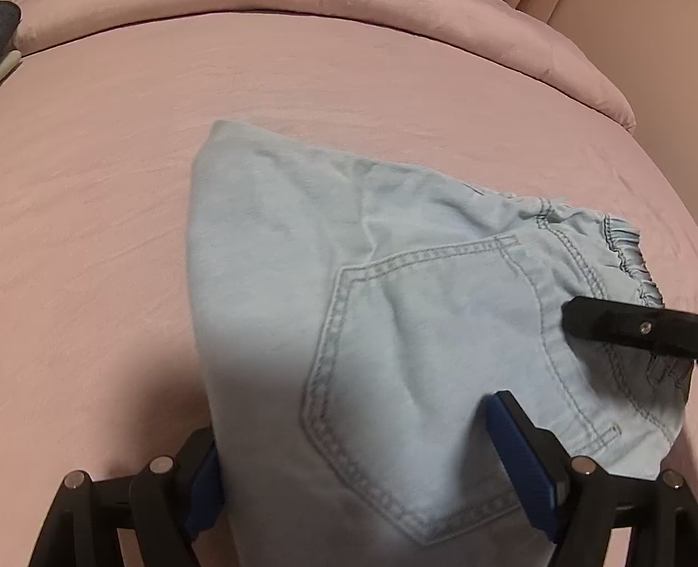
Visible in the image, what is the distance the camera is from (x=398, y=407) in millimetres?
101

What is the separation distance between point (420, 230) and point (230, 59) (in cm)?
24.6

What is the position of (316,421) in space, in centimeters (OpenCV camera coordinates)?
(-1.0, 4.0, 9.5)

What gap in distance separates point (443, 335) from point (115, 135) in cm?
21.7

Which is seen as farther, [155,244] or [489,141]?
[489,141]

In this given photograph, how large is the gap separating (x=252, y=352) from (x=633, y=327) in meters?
0.144

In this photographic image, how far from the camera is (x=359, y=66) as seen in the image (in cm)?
28.0

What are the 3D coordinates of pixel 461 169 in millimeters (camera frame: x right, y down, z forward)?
(75, -79, 216)

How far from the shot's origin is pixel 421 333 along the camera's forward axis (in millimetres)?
114

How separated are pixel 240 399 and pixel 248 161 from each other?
0.321 feet

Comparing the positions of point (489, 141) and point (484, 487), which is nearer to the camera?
point (484, 487)

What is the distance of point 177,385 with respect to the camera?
0.103 m

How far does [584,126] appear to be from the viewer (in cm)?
41.7

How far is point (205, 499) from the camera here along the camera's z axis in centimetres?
6.9

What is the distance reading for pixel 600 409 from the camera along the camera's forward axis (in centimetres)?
12.0

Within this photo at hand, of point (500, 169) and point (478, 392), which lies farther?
point (500, 169)

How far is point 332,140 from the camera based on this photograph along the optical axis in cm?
19.8

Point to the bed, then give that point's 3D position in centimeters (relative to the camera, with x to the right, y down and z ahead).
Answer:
(98,252), at (-11.1, -1.6, 12.2)
